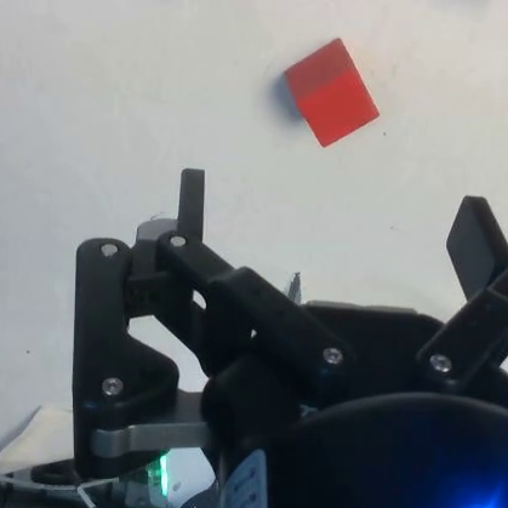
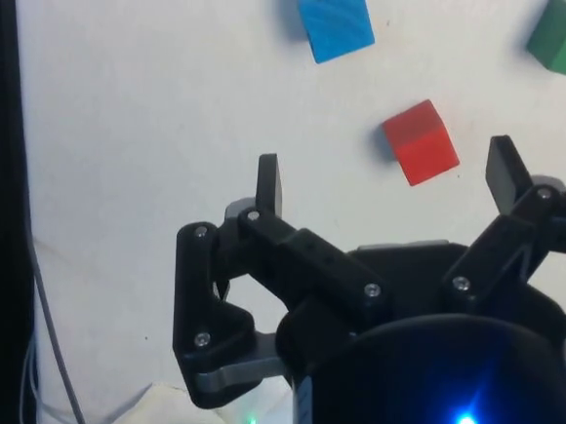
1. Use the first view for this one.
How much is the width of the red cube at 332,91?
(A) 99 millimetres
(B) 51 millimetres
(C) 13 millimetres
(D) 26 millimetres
(B) 51 millimetres
